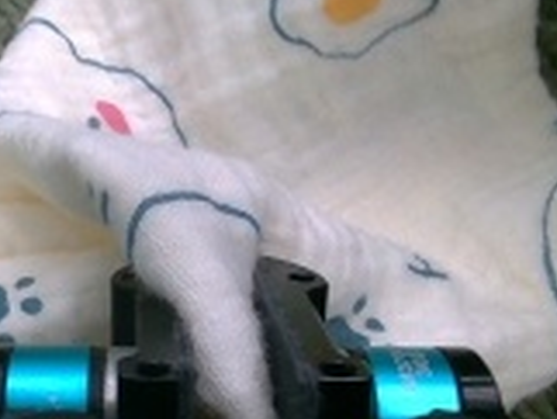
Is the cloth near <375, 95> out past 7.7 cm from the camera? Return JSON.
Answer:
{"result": true}
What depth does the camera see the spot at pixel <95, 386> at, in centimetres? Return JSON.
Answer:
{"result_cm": 7.9}
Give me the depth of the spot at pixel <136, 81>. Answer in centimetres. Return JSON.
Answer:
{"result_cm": 15.8}
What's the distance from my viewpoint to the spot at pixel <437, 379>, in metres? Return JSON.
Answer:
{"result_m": 0.084}
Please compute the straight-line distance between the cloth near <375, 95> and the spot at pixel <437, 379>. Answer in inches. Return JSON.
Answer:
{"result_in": 3.5}
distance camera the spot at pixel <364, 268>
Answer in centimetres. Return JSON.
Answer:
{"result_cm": 13.6}
